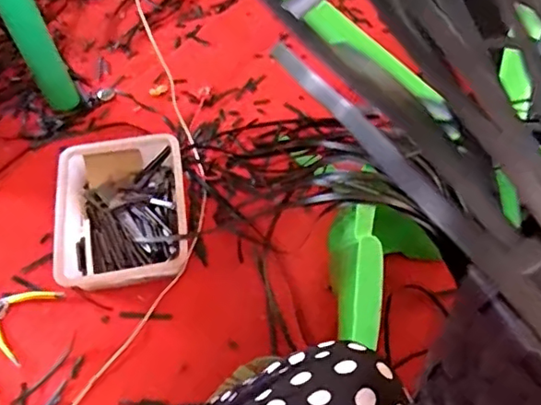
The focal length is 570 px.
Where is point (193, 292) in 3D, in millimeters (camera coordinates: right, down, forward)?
(-127, 148, 936)

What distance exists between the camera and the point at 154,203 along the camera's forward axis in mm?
1006

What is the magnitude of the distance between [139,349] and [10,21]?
0.613 meters

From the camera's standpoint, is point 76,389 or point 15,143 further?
point 15,143

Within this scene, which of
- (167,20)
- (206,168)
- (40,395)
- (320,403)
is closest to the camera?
(320,403)

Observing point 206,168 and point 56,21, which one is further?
point 56,21

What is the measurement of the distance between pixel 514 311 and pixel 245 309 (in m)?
0.788

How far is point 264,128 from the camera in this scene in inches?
43.05

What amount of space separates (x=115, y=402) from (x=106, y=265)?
221 mm

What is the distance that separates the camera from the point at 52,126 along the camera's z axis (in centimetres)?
118.4

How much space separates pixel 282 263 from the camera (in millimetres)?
952

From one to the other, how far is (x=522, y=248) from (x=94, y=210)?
92.9cm

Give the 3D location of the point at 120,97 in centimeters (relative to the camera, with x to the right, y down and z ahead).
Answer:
(-32.0, -22.5, 121.4)

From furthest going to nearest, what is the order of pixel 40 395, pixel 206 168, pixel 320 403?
1. pixel 206 168
2. pixel 40 395
3. pixel 320 403

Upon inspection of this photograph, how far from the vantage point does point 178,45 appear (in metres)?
1.292

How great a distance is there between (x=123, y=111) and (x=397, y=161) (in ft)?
3.465

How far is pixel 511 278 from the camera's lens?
16.6 cm

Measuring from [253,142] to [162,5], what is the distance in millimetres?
511

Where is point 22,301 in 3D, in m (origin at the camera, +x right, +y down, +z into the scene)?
(-0.415, 0.166, 0.957)

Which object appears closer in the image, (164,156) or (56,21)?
(164,156)

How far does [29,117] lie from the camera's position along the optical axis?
1.158 meters

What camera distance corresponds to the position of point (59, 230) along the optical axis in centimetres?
93.0

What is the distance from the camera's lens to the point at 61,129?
3.844 ft
